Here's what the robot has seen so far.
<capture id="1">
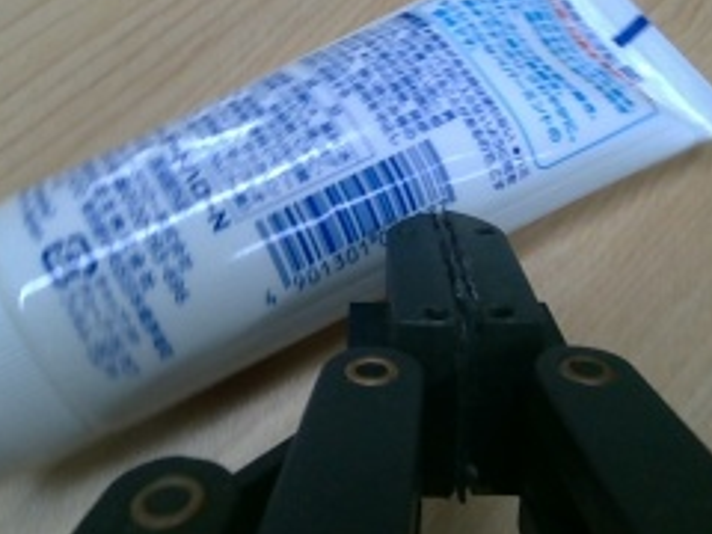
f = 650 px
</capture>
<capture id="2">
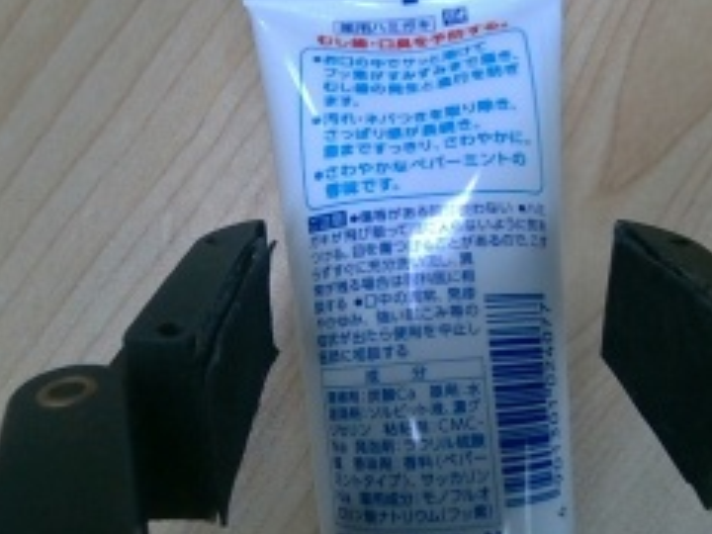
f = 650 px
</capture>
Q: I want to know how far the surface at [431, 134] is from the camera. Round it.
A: The depth is 11 cm.
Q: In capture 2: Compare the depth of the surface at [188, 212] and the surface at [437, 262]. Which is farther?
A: The surface at [188, 212] sits farther back.
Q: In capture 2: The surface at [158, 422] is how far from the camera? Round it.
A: Roughly 7 cm from the viewpoint.
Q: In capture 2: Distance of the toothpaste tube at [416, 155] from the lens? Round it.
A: Close to 11 cm.
